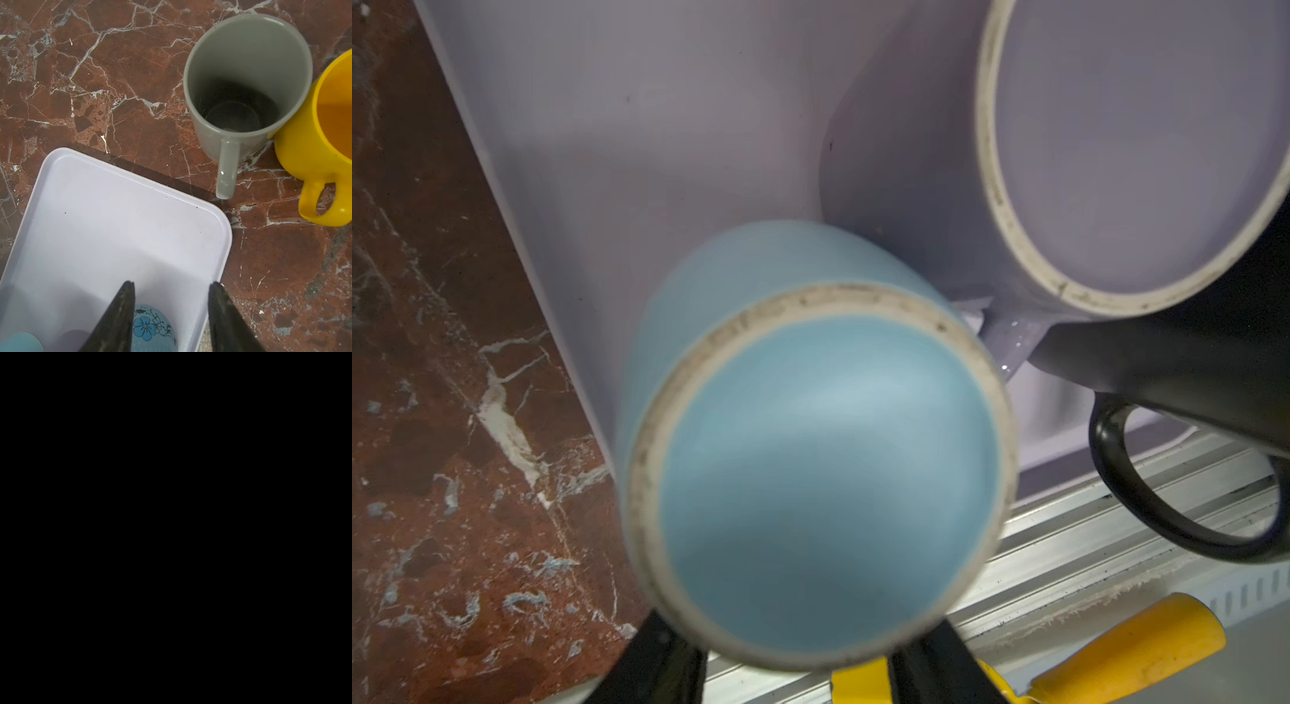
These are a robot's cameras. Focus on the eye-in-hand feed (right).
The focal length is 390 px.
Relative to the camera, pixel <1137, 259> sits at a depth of 3.2 in.
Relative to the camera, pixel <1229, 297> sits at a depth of 3.8 in.
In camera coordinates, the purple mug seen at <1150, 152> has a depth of 3.1 in.
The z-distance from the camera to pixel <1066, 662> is 8.4 in.
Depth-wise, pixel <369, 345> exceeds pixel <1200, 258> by 1.7 in.
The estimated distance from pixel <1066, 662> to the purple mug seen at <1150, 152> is 9.4 in.
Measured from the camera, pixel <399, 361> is 5.1 in away.
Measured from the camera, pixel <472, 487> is 5.7 in away.
